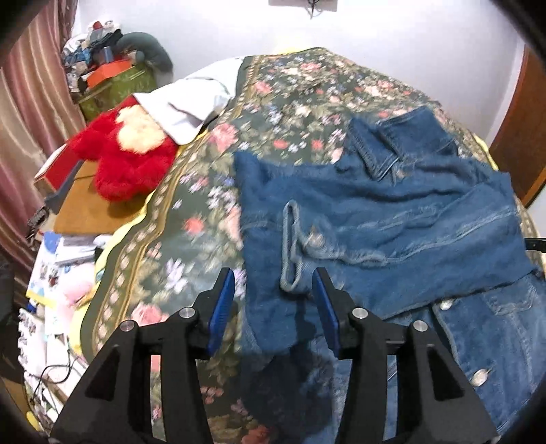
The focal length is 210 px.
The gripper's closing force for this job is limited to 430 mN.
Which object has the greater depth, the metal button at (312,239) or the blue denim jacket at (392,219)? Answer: the blue denim jacket
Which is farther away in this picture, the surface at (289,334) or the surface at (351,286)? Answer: the surface at (351,286)
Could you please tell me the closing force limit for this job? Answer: 430 mN
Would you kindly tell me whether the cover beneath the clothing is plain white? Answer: No, it has a floral pattern.
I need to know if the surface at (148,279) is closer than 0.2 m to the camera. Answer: yes
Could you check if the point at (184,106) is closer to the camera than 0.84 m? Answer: yes
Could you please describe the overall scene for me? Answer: A dark blue denim garment is spread over a floral-patterned cover, with black gripper fingers reaching in from the bottom edge. To the left are a fluffy red item, a white cloth and an assortment of clutter, with a curtain beyond. A pale wall is in the background.
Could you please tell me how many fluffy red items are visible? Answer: One
